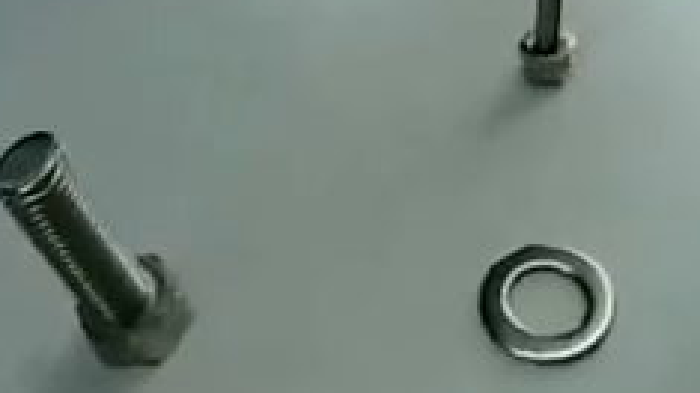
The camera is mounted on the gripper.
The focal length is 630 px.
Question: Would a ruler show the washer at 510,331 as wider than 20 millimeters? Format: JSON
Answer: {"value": true}

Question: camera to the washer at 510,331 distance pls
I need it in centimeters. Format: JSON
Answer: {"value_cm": 15.8}

